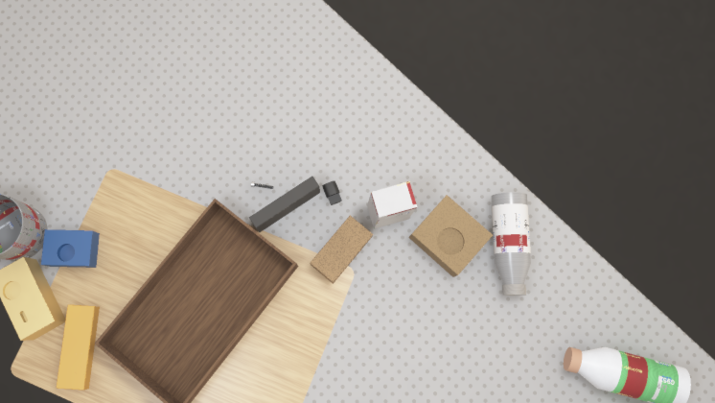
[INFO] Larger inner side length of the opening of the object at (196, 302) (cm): 23 cm
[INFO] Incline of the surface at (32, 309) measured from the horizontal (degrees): 0 deg
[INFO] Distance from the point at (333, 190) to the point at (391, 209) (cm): 12 cm
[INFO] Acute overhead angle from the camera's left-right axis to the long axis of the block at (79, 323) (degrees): 87 deg
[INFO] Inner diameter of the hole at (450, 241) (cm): 4 cm
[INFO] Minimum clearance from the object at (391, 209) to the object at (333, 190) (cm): 3 cm
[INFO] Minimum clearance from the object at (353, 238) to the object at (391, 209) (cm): 1 cm
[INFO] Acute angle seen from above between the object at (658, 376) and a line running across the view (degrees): 14 deg
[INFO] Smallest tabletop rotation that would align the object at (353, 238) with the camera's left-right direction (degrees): 50 deg
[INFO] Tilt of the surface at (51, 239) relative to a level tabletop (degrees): 0 deg
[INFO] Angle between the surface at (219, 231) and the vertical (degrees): 90 deg
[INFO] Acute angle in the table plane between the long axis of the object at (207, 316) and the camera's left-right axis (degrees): 52 deg
